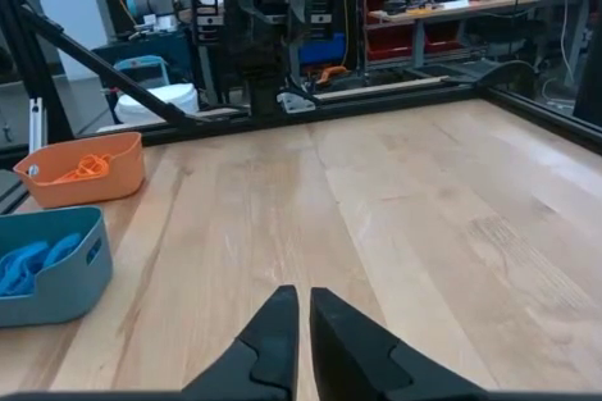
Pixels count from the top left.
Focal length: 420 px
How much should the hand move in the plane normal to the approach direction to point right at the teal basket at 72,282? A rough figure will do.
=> It's 16 centimetres to the left and 9 centimetres down in the gripper's frame.
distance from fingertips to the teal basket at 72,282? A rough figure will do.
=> Looks like 26 centimetres.
